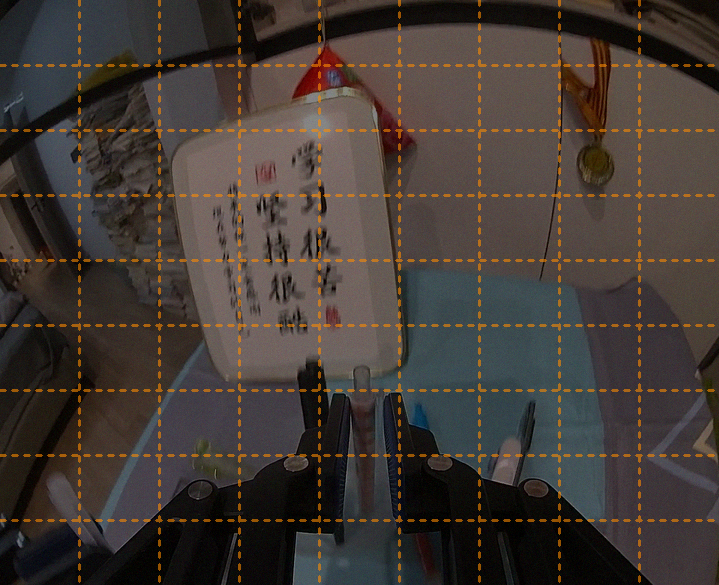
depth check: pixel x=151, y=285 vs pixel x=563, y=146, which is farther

pixel x=151, y=285

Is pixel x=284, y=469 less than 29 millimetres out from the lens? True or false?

False

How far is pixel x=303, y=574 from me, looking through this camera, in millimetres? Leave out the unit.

151

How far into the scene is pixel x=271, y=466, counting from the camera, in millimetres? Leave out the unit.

72

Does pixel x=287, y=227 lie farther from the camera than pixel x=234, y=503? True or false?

True

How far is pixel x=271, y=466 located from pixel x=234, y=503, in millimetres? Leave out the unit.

15

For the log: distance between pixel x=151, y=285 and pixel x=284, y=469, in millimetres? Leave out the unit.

1527

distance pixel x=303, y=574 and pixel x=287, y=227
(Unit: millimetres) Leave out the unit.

266

